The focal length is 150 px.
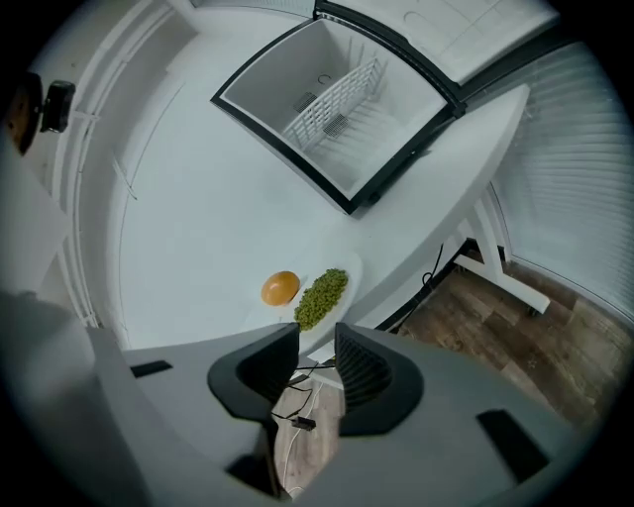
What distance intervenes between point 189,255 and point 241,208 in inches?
20.25

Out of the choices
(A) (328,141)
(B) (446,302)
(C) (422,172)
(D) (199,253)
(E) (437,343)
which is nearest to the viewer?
(C) (422,172)

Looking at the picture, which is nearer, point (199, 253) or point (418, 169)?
point (418, 169)

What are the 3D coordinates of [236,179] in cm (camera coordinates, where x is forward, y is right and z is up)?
(64.7, -39.8, 35.1)

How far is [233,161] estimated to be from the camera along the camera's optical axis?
620 mm

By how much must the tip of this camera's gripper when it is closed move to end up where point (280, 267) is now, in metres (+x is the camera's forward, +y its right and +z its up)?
(0.668, -0.183, -0.038)

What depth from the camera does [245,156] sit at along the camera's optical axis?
2.001 ft

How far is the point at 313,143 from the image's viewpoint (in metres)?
0.438

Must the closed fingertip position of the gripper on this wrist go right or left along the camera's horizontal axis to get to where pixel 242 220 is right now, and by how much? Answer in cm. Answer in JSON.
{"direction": "left", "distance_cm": 37.2}

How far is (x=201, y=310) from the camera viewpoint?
3.028 feet

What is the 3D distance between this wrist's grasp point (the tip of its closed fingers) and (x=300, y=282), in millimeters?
221

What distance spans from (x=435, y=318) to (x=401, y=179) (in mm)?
780

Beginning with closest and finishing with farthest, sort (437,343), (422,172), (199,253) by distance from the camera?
(422,172), (437,343), (199,253)

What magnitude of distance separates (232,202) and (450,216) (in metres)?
0.824

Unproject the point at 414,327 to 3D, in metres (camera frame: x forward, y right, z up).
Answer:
(0.710, 0.558, -0.438)

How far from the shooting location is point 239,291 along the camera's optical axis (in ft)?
2.760

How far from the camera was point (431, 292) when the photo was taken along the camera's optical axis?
765mm

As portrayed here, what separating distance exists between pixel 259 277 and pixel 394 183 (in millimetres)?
772

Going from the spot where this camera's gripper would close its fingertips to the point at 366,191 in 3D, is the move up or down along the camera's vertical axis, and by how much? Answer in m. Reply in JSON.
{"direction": "up", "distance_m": 0.174}

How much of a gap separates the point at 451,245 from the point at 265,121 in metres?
1.085

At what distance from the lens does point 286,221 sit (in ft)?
2.275

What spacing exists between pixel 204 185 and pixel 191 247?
38.8 centimetres

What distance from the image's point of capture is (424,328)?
65.5cm

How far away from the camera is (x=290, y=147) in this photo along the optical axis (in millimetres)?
267

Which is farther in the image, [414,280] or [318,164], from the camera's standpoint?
[414,280]

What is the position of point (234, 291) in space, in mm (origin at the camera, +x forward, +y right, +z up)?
(843, -512, -255)

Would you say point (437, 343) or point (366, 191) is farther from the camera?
point (437, 343)
